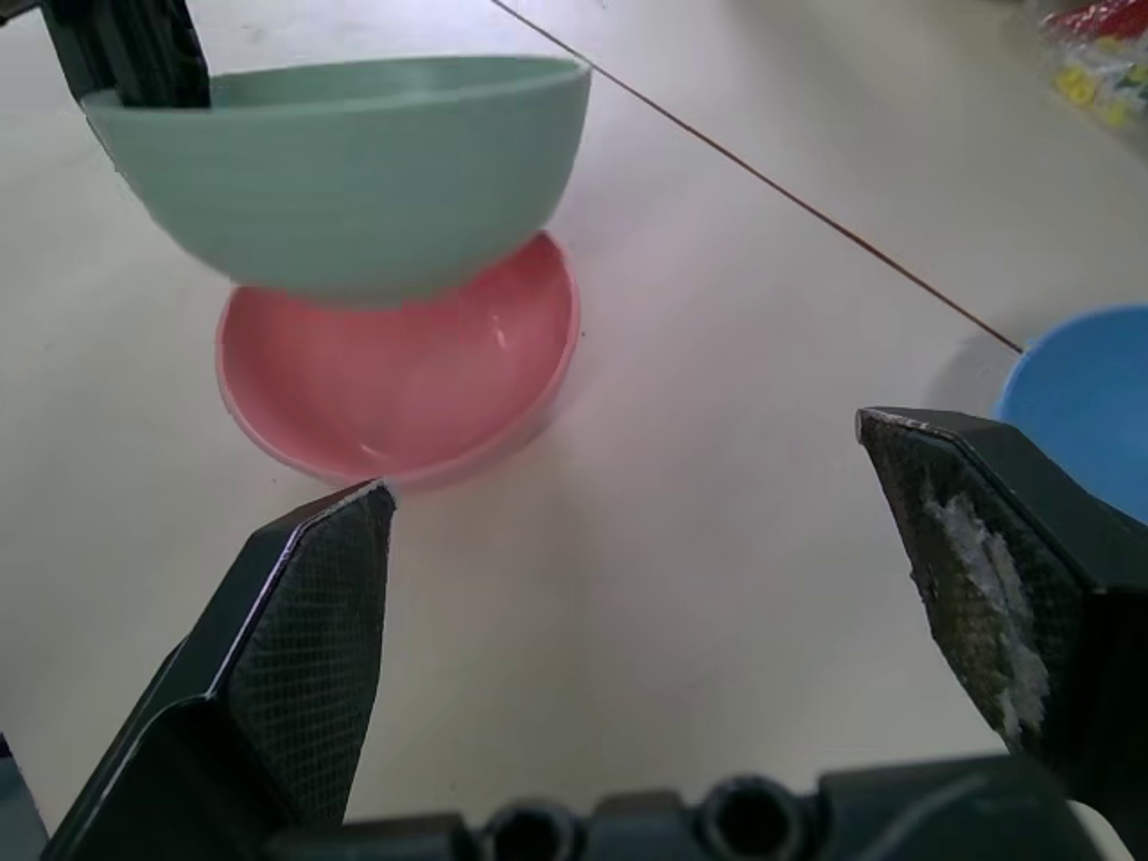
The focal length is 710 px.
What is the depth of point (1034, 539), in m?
0.063
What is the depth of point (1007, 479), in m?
0.069
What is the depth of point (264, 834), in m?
0.063
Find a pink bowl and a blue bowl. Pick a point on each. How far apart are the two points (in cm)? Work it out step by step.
Pink bowl: pixel (413, 393), depth ≈ 29.5 cm
Blue bowl: pixel (1073, 393), depth ≈ 26.8 cm
Offset in the image plane ≈ 25.8 cm
Depth offset = 29.5 - 26.8 = 2.7 cm
Total distance = √(offset in the image plane² + depth offset²) = √(25.8² + 2.7²) = 25.9 cm
